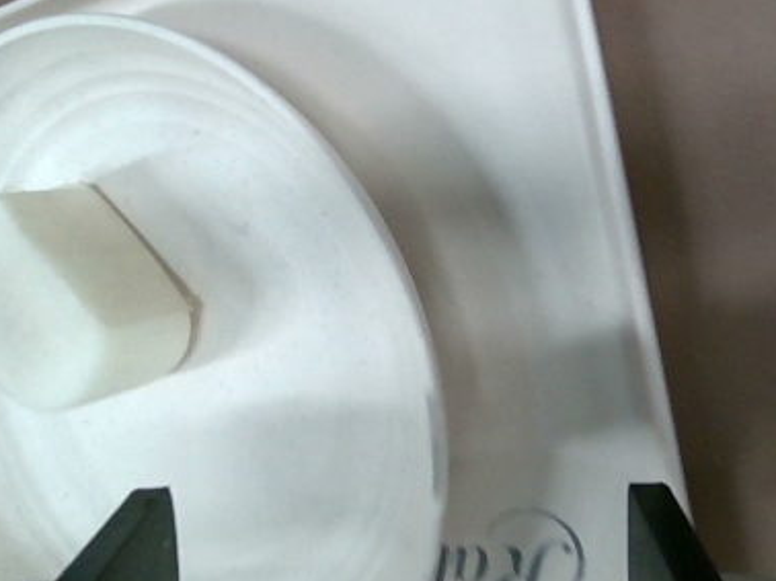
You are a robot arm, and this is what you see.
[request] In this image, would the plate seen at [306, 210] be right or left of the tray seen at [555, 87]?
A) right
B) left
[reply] B
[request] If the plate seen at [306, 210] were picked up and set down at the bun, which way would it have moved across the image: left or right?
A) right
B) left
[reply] B
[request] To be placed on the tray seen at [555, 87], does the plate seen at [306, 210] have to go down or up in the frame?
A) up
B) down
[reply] A
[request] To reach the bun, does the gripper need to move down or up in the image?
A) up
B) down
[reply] A
